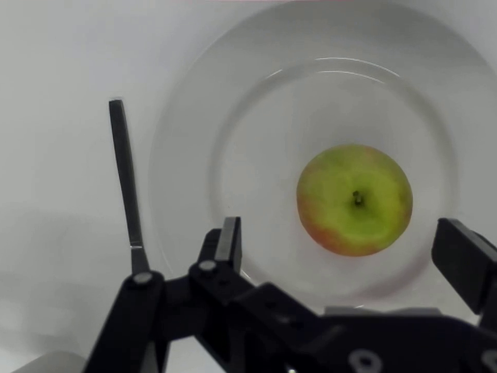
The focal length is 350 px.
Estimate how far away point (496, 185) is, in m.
0.240
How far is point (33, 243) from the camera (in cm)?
28.3
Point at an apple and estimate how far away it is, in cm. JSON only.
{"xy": [355, 201], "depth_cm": 19.3}
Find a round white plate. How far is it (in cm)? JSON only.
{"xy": [332, 73], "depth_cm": 25.2}
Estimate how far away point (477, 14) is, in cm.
25.4
